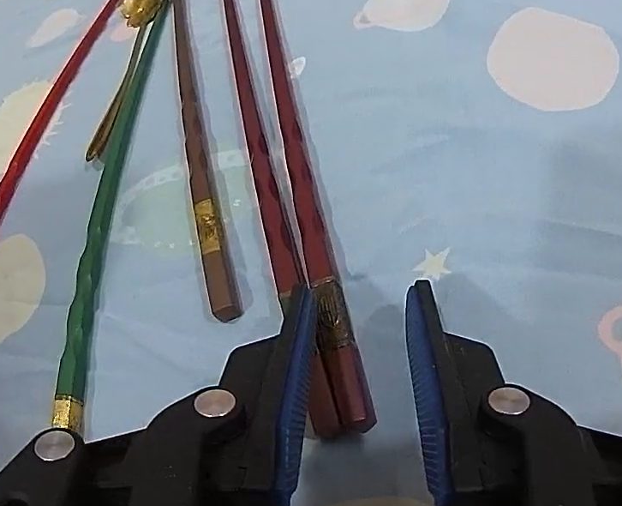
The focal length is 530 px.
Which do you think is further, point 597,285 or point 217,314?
point 217,314

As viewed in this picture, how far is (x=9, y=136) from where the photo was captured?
0.227m

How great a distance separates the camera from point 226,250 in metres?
0.157

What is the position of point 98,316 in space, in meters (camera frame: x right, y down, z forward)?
(-0.068, 0.022, 0.161)

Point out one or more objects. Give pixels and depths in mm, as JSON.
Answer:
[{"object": "maroon chopsticks", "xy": [292, 143], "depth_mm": 170}]

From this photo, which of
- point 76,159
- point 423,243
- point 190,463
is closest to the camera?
point 190,463

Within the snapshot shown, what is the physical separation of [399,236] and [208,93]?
10.1 centimetres

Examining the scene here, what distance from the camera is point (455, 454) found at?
0.071 m

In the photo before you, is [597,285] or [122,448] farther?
[597,285]

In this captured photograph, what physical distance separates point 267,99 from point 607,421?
151mm

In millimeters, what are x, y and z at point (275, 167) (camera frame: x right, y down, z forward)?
(-12, -27, 170)

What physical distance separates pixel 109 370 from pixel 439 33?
6.37 inches

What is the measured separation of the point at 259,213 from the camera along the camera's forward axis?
0.163 m

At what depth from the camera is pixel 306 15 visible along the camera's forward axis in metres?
0.207

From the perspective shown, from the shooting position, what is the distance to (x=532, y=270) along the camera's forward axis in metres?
0.130

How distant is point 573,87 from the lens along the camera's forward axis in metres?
0.152

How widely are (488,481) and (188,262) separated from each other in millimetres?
117

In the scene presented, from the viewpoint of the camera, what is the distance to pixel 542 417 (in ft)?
0.234
